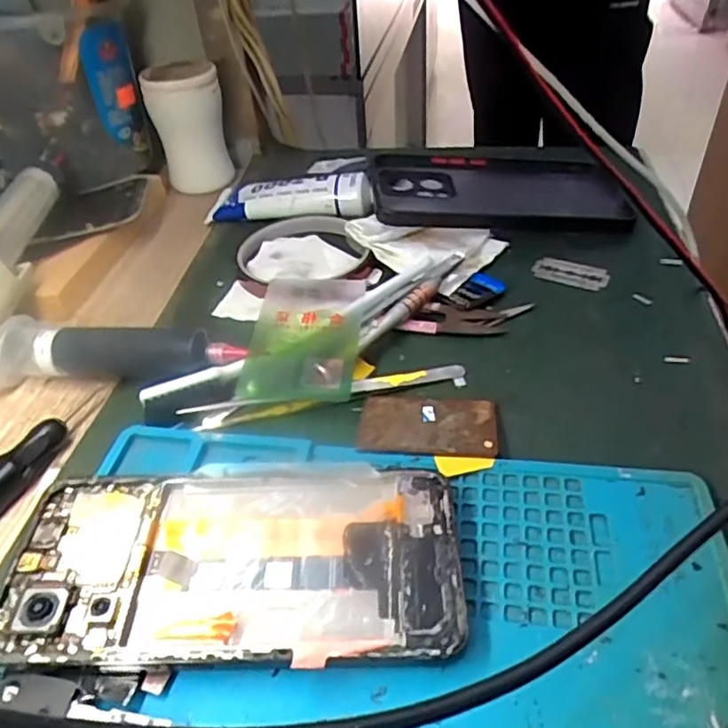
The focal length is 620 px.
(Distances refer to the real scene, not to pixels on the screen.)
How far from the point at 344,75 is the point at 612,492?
1.031 metres

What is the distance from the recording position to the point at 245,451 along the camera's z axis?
0.271 metres

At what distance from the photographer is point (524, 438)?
0.881 feet

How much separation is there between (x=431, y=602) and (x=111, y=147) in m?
0.393

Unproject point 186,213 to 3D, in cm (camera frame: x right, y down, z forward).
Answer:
(-13.1, -11.1, 45.7)

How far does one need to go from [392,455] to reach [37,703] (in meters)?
0.150

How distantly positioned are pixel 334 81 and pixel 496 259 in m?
0.877

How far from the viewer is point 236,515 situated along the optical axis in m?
0.238

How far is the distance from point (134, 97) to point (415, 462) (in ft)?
1.152

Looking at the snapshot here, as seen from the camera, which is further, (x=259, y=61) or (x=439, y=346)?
(x=259, y=61)

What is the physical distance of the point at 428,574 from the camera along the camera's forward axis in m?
0.212

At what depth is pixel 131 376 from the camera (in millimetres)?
312

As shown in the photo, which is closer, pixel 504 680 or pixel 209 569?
pixel 504 680

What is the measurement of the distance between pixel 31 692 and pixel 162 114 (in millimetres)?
374

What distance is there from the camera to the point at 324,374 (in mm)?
293

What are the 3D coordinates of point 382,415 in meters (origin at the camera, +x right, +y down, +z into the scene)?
(0.008, 0.023, 0.281)

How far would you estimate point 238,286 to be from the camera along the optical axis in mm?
374

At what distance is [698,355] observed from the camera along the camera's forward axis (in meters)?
0.297

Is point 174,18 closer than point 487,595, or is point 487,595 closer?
point 487,595

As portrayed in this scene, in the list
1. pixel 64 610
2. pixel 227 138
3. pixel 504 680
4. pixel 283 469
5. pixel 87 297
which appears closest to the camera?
pixel 504 680

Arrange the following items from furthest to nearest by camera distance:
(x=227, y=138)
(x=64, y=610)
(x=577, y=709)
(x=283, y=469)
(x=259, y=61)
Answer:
(x=227, y=138) → (x=259, y=61) → (x=283, y=469) → (x=64, y=610) → (x=577, y=709)

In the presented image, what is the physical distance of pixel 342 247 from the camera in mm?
393

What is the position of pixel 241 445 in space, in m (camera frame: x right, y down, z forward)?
(-0.054, 0.036, 0.272)
